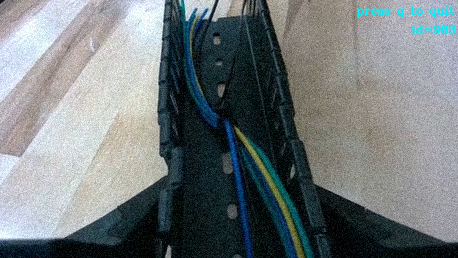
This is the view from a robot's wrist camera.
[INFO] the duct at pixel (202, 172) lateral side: left
